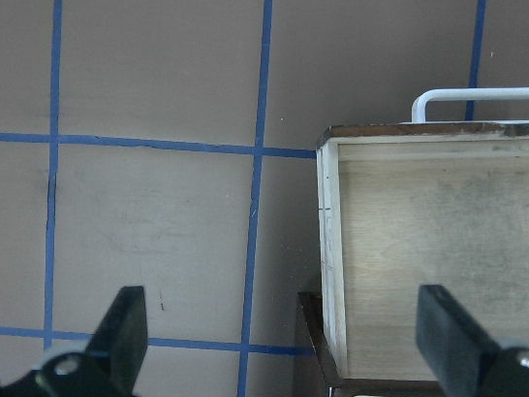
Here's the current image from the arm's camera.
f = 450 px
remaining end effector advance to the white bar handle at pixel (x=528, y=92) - 10.1 in
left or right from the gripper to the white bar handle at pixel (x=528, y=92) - Right
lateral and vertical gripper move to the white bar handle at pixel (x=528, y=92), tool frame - Right: 8.9 in and up: 2.5 in
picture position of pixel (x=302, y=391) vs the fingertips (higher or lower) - Lower
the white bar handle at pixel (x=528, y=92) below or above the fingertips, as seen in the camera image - Above
